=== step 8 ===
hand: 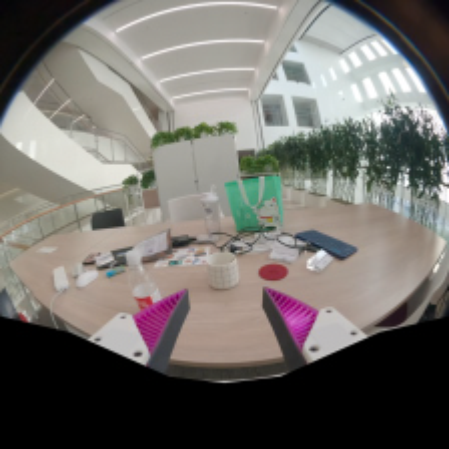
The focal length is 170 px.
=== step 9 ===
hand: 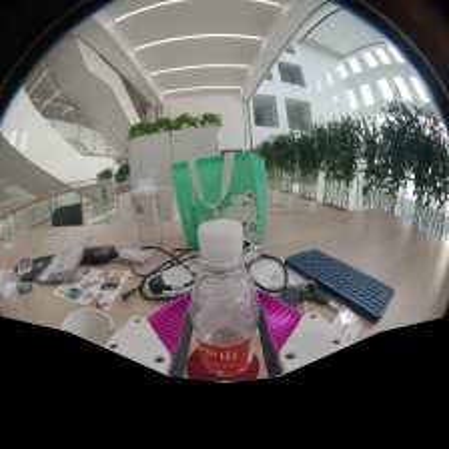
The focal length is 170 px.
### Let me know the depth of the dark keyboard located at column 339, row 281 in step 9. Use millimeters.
273

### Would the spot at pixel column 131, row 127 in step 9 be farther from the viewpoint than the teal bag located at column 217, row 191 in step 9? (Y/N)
Y

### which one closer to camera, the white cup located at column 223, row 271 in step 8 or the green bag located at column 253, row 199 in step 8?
white cup

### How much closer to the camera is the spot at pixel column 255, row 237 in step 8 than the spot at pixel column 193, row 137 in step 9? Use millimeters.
1738

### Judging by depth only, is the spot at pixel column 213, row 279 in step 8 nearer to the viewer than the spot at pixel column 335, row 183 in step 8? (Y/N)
Y

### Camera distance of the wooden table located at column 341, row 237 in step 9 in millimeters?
525

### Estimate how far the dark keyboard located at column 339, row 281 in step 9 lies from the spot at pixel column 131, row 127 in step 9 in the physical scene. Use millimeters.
3275

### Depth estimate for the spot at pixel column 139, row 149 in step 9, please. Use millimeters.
2447

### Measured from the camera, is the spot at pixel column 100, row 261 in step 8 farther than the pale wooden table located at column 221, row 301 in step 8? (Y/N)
Y

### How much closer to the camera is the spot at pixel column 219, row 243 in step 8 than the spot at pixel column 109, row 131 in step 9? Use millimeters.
3418

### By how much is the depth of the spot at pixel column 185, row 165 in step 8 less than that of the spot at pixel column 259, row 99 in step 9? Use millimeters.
2993

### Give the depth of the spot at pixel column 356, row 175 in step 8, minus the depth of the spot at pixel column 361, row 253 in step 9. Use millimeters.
1797

